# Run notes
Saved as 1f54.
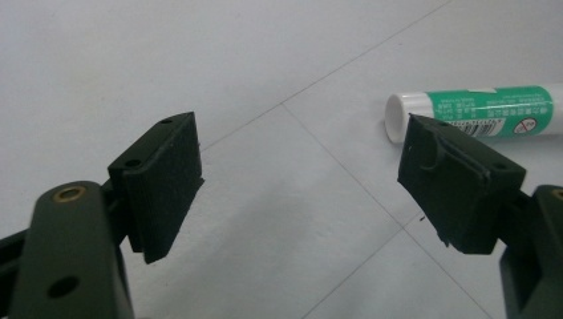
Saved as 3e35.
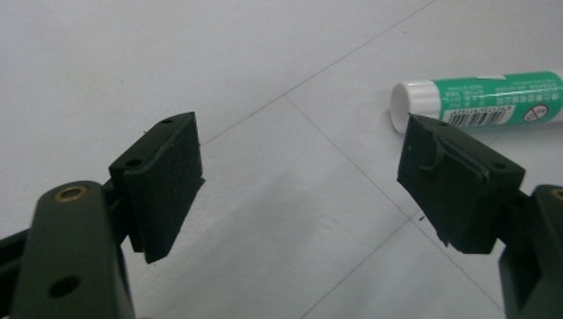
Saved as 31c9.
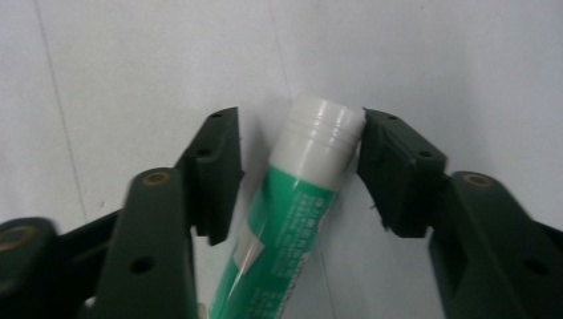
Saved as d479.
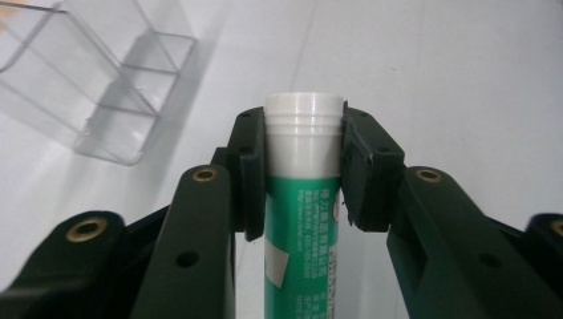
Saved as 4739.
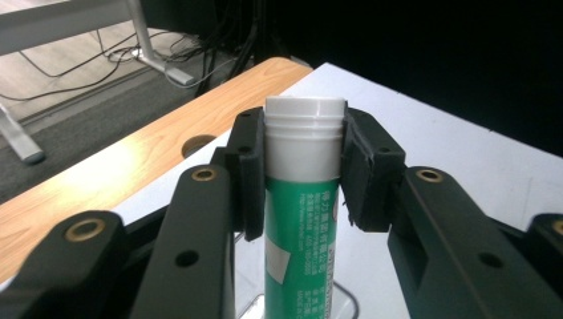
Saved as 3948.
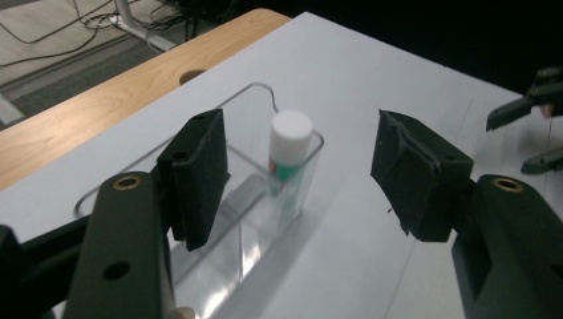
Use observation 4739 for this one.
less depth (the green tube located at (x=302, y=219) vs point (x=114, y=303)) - Point (x=114, y=303)
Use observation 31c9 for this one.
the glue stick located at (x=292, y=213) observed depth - 4 inches
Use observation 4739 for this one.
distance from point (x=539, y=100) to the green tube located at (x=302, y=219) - 27 inches
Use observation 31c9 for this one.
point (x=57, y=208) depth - 5 inches
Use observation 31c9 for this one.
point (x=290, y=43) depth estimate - 4 inches
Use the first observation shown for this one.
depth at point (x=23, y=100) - 7 inches
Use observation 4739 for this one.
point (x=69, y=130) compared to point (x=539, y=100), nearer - Point (x=539, y=100)
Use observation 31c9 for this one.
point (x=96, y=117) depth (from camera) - 5 inches
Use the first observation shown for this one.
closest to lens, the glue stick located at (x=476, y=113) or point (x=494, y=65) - The glue stick located at (x=476, y=113)
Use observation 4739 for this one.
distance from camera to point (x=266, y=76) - 18 inches
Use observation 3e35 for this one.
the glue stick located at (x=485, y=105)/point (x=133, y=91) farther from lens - Point (x=133, y=91)
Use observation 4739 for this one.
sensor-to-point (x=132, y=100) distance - 55 inches
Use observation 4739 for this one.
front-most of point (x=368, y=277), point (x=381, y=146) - Point (x=381, y=146)
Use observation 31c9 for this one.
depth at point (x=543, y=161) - 4 inches
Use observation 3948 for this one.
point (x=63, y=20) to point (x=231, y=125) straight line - 78 inches
